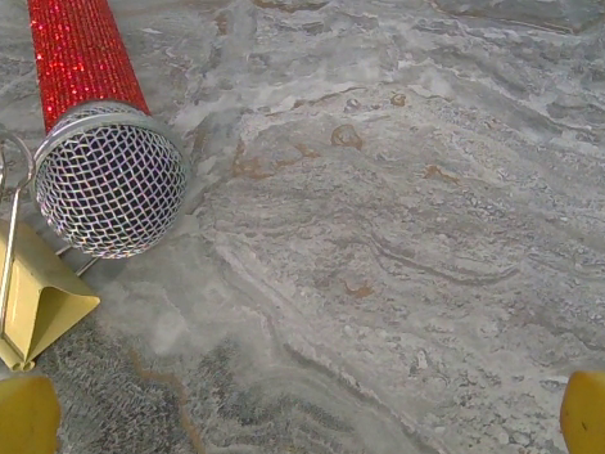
Query: what depth is point 116,277 at
Answer in a sentence.
Result: I'd say 17.7 centimeters.
Query: Would point 353,8 be more than 60 centimeters from the camera in this shot? True or false?
Result: False
Query: Camera-to-point 57,259 range? Tell me briefly.
Result: Somewhere near 17.7 centimeters.
Query: How far is point 368,419 from where the picture was taken? Answer in a sentence.
Result: Point 368,419 sits about 14.7 centimeters away.
Query: Depth to point 306,324, please. Tell me briefly.
Result: Around 16.5 centimeters.
Query: How far is point 303,372 from where the picture was taken? Answer in a sentence.
Result: I'd say 15.5 centimeters.
